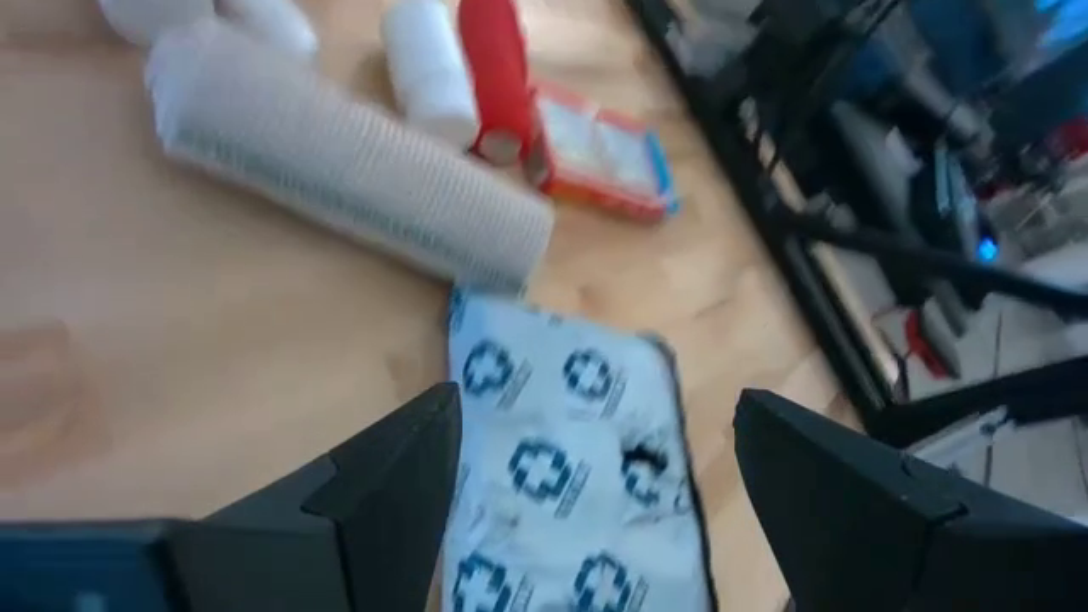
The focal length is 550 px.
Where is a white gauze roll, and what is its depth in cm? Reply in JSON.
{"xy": [259, 121], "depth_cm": 19.7}
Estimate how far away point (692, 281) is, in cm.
42.9
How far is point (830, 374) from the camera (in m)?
0.53
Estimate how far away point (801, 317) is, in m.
0.54
